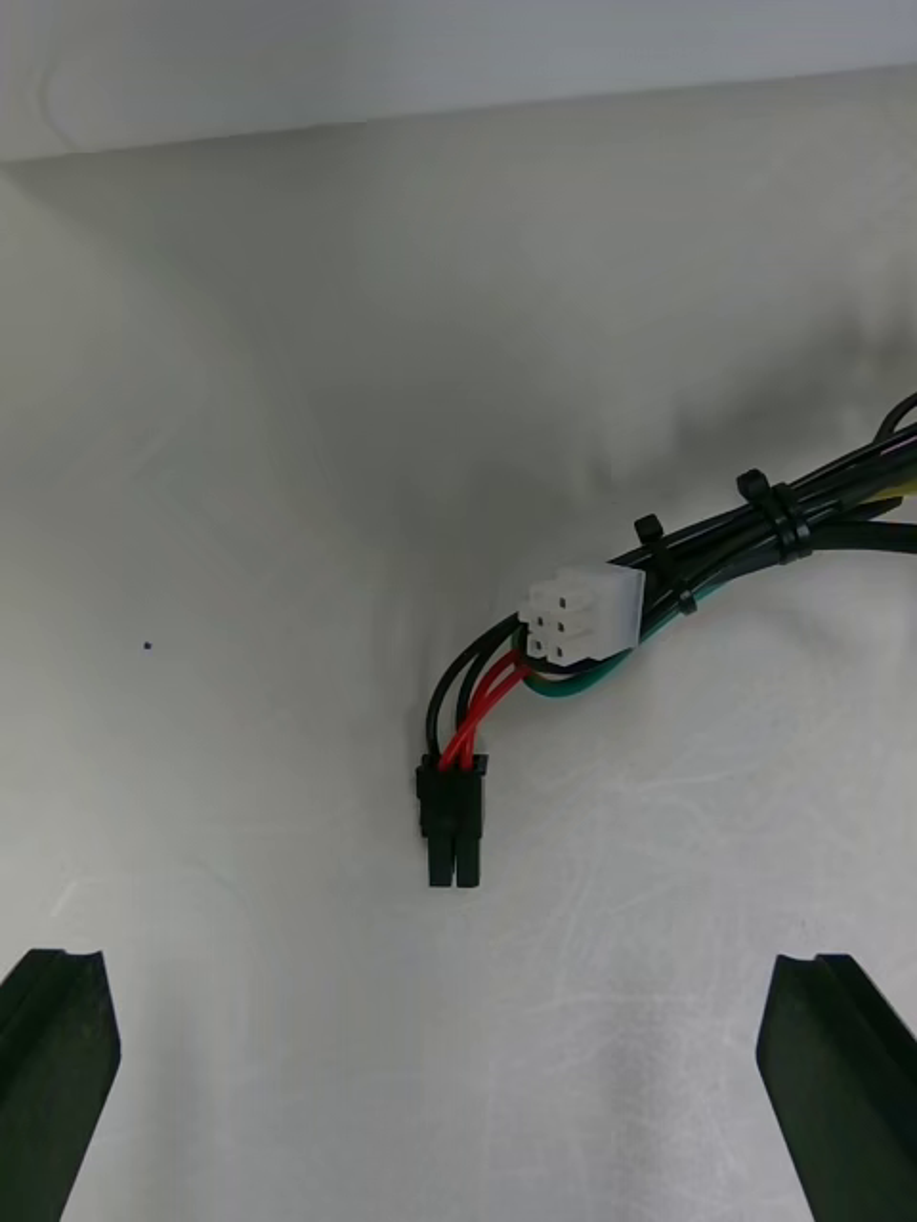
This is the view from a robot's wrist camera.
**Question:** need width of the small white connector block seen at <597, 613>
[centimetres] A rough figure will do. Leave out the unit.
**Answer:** 2

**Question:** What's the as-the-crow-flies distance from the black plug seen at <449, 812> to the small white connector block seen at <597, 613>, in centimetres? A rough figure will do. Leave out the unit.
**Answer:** 6

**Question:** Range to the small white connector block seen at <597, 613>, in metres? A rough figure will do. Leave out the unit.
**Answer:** 0.12

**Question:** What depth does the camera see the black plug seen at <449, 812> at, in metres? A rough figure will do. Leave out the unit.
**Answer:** 0.15

